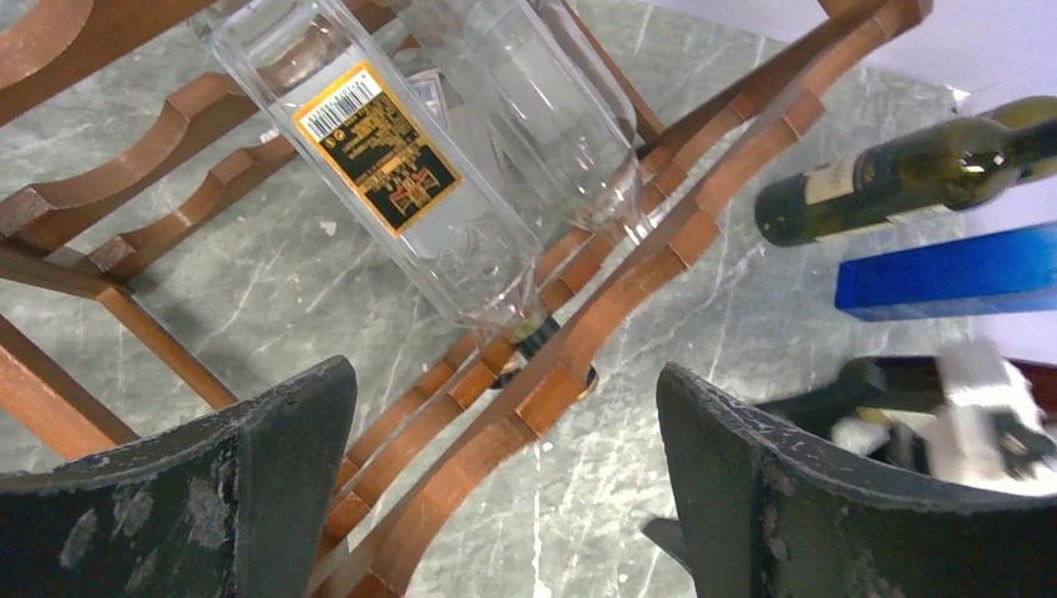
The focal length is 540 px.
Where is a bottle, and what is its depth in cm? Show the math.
Location: (941, 168)
Opposite edges: (896, 140), (921, 216)
Span in pixels = √((921 - 896)² + (216 - 140)²) = 80 px
Actual span ≈ 6.6 cm
Distance = focal length × actual span / span in pixels = 540 × 6.6 / 80 = 44.5 cm
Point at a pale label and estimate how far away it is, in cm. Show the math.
Location: (830, 180)
Opposite edges: (805, 188), (853, 174)
Span in pixels = √((853 - 805)² + (188 - 174)²) = 50 px
Actual span ≈ 4.3 cm
Distance = focal length × actual span / span in pixels = 540 × 4.3 / 50 = 46.4 cm
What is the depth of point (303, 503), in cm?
11.4
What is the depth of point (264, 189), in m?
0.414
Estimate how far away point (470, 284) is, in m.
0.281
